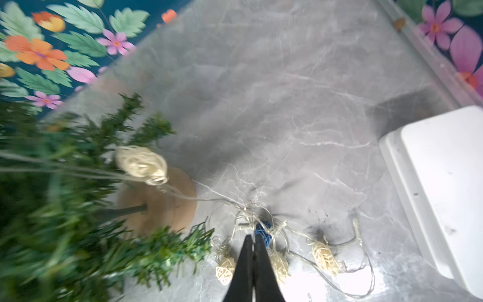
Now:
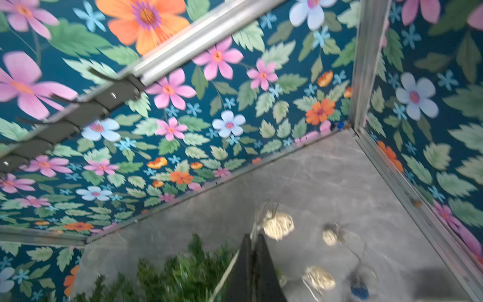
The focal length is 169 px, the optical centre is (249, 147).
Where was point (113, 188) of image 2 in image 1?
out of view
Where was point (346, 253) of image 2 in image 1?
[294, 104]
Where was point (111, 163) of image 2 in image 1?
out of view
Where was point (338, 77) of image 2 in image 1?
out of view
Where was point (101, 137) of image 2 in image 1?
out of view
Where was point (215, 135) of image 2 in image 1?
out of view
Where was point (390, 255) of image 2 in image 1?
[355, 91]
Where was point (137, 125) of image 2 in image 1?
out of view
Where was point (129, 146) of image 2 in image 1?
out of view
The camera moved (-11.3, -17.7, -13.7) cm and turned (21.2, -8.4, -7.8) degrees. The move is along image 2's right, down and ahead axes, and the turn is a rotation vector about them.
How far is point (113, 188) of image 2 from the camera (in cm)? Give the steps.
Same point in image 1: out of view, so can't triangulate
Depth by eye ≈ 54.5 cm
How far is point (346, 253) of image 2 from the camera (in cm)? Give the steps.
Same point in image 1: (294, 104)
Lens distortion: small, but non-square pixels can throw off triangulation
Depth by eye ≈ 38.1 cm
